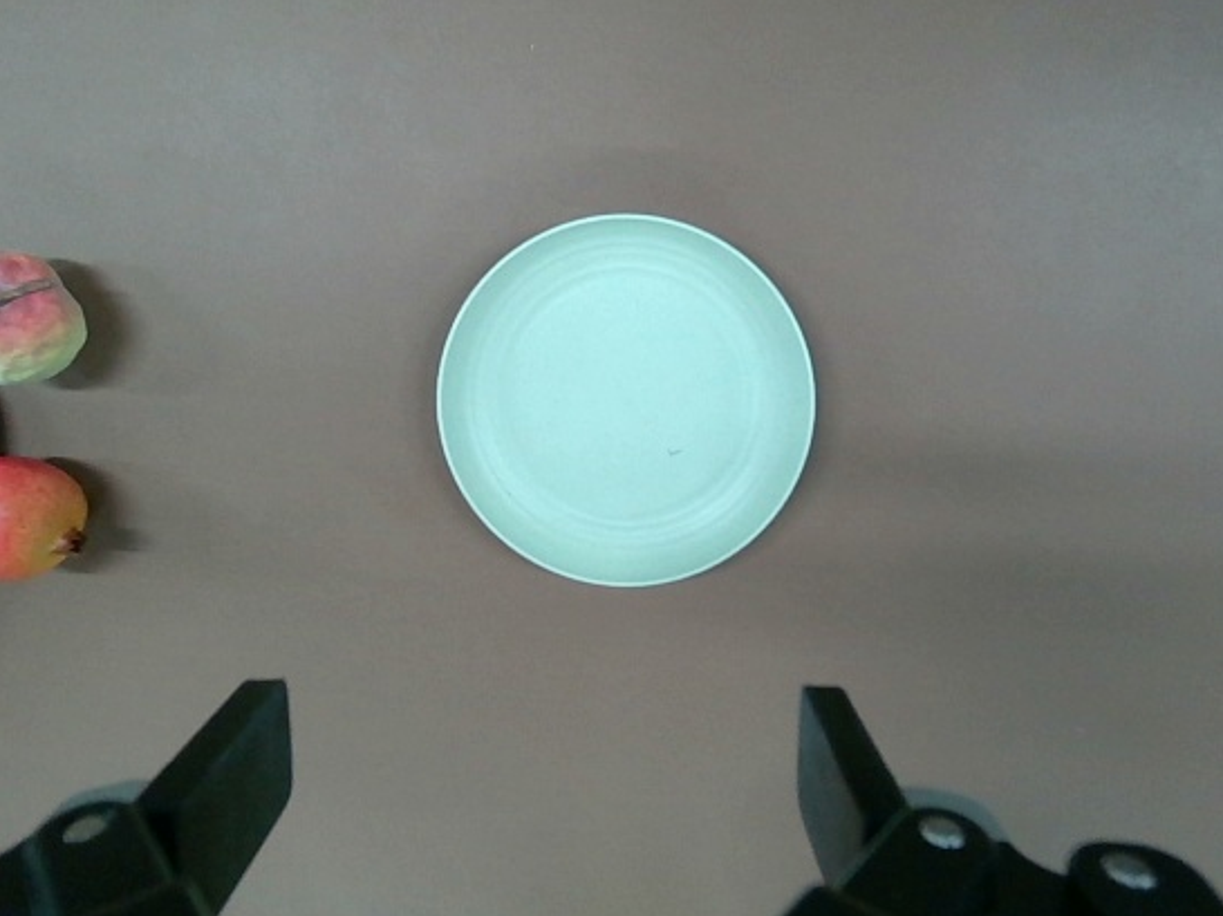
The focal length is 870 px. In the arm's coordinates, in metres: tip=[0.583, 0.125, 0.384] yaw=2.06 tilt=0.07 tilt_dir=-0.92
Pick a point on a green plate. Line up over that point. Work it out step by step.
Green plate: at (628, 399)
Where the gripper would land: (626, 406)
Error right in the image ≈ 0.000 m
Error up in the image ≈ 0.004 m
Image right, in the arm's axes = (cos(yaw), sin(yaw)) = (cos(2.06), sin(2.06)) = (-0.470, 0.883)
Image up, in the arm's axes = (-sin(yaw), cos(yaw)) = (-0.883, -0.470)
Move = error right × image right + error up × image up = 0.000 × (-0.470, 0.883) + 0.004 × (-0.883, -0.470) = (-0.004, -0.002) m
Goal = tip + move = (0.583, 0.125) + (-0.004, -0.002) = (0.579, 0.123) m
Length of the move = √((-0.004)² + (-0.002)²) = 0.004 m
Lined up already (within 0.02 m)? 0.004 < 0.02, so yes
